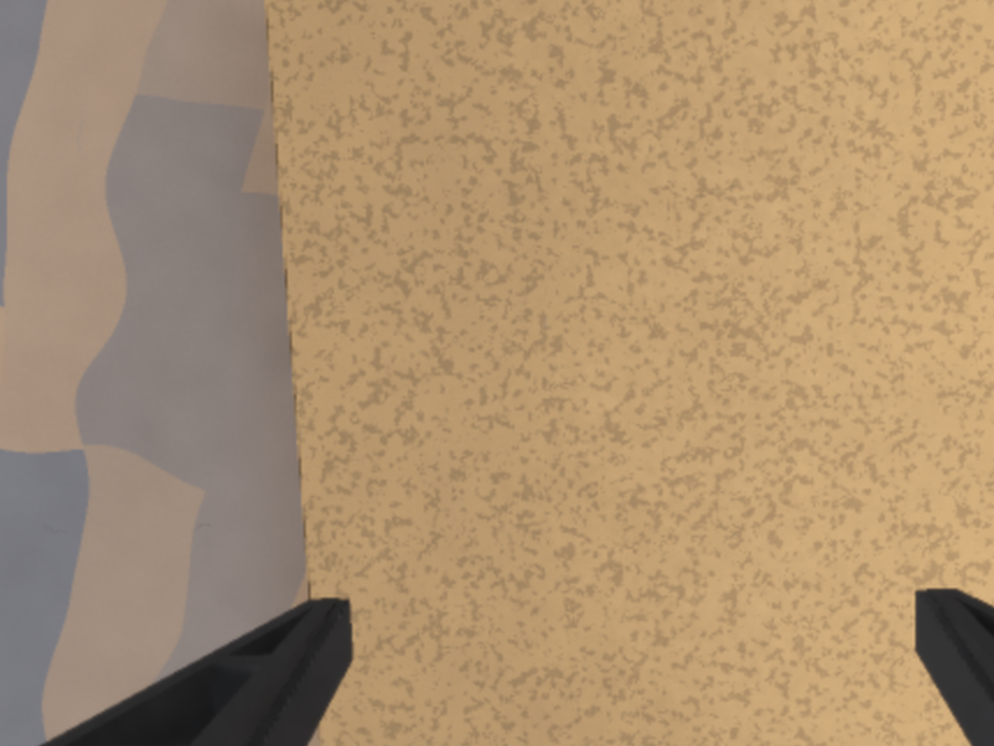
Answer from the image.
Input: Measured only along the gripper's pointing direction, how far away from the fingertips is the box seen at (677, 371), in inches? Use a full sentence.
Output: The fingertips would draw level with the box seen at (677, 371) after a forward move of 3.3 inches.
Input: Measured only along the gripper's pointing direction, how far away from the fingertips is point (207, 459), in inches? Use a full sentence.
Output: The fingertips would draw level with point (207, 459) after a forward move of 4.2 inches.
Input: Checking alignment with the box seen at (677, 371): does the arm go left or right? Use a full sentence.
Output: Aligning the TCP with the box seen at (677, 371) requires a shift to the right.
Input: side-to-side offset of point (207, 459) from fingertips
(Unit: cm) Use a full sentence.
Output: I need to move sideways to line up with point (207, 459), and the move is 10.0 centimeters to the left.
